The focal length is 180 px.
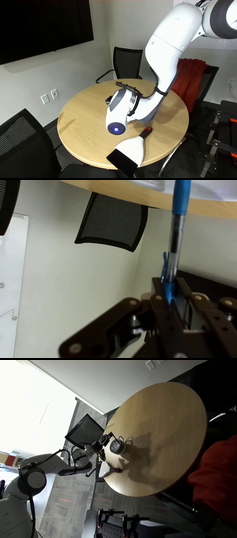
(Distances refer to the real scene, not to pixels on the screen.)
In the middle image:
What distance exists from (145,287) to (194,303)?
1921 millimetres

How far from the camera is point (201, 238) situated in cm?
142.5

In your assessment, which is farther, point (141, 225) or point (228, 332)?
point (141, 225)

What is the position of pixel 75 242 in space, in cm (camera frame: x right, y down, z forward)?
(-23.2, -14.7, 102.1)

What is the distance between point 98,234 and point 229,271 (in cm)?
96.1

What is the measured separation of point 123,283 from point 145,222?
3.162 ft

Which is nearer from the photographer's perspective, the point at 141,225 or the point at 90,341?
the point at 90,341

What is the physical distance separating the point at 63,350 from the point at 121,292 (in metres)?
2.037

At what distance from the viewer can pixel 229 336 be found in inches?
3.05

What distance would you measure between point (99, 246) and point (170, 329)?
171.7cm

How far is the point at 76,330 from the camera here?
1.886 m

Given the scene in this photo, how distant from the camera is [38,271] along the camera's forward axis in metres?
1.511

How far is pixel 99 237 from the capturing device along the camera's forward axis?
3.637 feet

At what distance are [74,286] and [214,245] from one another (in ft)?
4.132

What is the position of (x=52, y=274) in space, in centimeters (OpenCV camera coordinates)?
(-55.5, 4.7, 158.4)

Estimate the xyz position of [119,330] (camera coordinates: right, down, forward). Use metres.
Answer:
(0.001, 0.034, 0.102)

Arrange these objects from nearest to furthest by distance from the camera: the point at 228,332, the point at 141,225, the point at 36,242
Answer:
the point at 228,332, the point at 141,225, the point at 36,242

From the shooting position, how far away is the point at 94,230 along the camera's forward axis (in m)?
1.056

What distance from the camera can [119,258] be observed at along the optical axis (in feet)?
6.400

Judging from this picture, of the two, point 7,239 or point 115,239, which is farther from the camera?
point 7,239

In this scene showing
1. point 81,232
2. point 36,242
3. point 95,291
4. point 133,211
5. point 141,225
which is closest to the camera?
point 81,232

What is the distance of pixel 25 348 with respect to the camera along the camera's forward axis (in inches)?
63.92

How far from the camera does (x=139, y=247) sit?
206.5 centimetres
